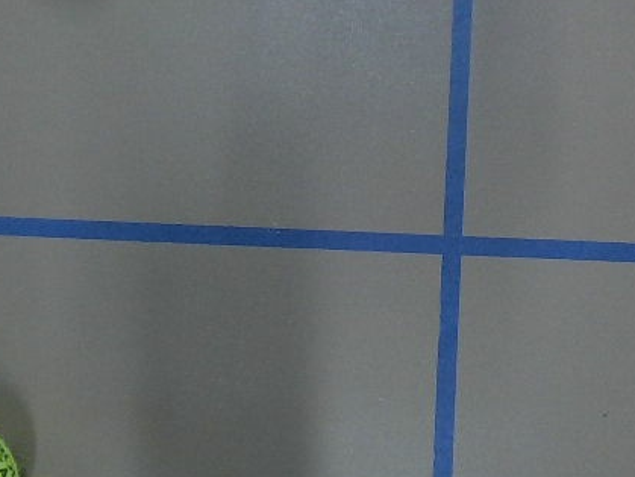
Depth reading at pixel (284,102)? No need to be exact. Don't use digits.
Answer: Three hundred eighty-three millimetres
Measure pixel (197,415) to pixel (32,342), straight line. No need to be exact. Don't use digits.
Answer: Ninety-eight millimetres
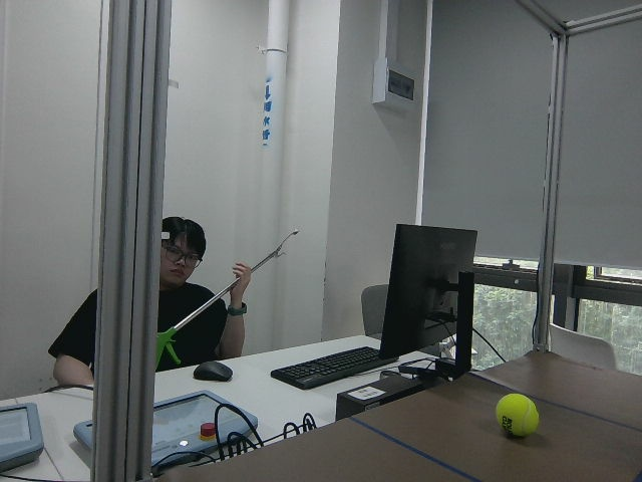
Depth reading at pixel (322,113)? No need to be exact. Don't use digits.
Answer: Two thousand five hundred eighty millimetres
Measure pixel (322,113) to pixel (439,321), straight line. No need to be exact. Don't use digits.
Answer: One thousand six hundred twenty-two millimetres
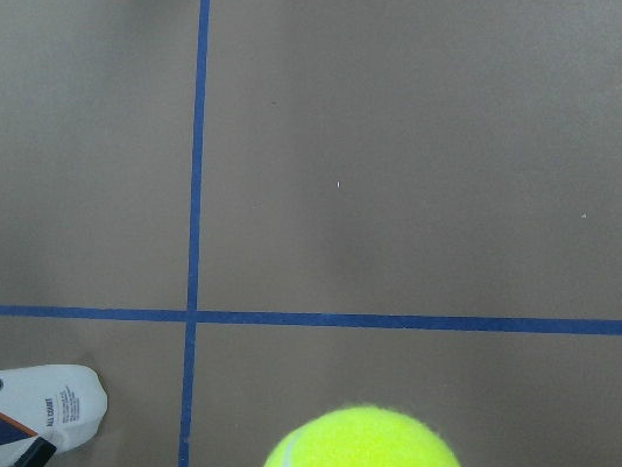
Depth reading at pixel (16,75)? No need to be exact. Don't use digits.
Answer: Five hundred eighty-three millimetres
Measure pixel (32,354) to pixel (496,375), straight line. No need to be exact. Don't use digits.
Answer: Four hundred twenty-nine millimetres
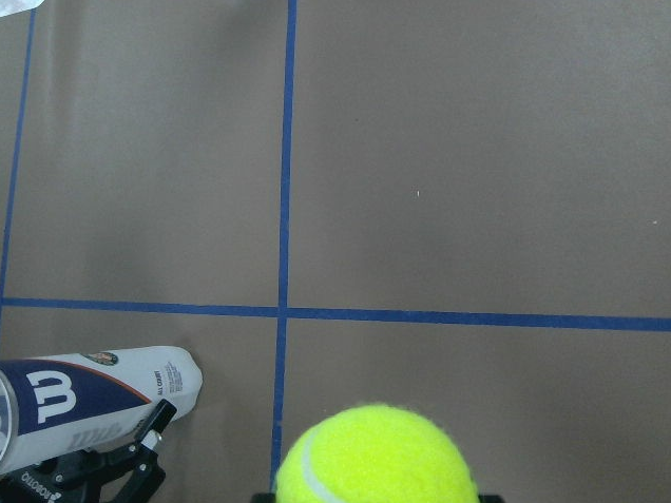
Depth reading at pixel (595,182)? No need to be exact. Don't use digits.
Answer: Three hundred ninety millimetres
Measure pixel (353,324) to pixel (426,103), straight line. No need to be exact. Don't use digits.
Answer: Two hundred thirteen millimetres
